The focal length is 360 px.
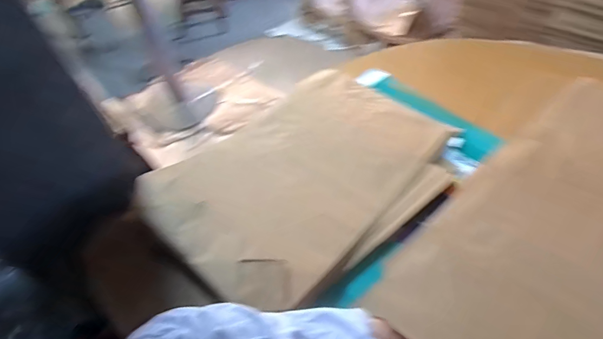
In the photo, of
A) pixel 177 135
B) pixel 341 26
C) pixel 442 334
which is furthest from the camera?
pixel 341 26

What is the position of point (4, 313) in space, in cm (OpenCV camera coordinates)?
(-73.3, 35.4, 88.5)

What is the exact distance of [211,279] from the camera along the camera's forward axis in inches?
20.85

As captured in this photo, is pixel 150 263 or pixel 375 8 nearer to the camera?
pixel 150 263

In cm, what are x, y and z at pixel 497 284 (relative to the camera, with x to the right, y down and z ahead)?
(31.9, 18.6, 58.4)

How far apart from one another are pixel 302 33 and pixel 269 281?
2.108 m

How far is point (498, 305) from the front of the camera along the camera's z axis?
0.558 m

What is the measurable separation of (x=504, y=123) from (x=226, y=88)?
1455mm

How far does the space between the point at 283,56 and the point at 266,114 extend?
4.500 ft

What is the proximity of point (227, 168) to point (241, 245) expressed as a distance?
7.65 inches

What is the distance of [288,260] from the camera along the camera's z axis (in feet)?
1.870

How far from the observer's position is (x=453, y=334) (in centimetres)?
51.8

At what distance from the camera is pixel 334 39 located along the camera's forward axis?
7.569 feet

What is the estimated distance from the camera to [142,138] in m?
1.653

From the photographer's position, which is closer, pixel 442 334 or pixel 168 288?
pixel 442 334

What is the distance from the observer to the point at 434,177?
0.732 metres

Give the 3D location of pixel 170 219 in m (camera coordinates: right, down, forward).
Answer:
(-0.225, 0.085, 0.619)

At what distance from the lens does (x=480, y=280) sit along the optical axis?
585 millimetres

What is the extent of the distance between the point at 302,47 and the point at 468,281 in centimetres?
182.2

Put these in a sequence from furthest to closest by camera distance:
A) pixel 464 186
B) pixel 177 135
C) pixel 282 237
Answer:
pixel 177 135
pixel 464 186
pixel 282 237

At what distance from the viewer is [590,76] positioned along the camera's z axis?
91.7 cm

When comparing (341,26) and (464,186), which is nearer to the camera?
(464,186)
